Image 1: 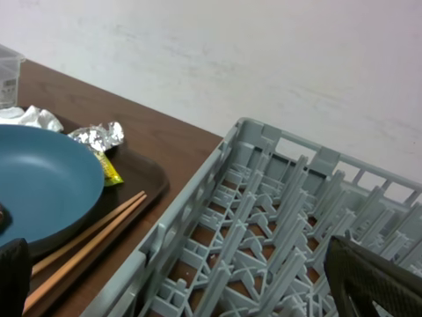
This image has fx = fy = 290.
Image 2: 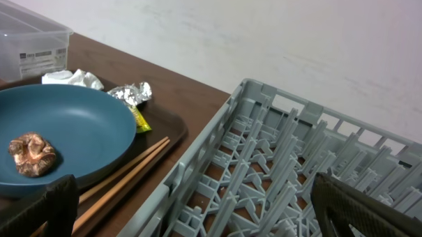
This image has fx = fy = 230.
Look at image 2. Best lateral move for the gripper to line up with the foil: left.
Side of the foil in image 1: left.
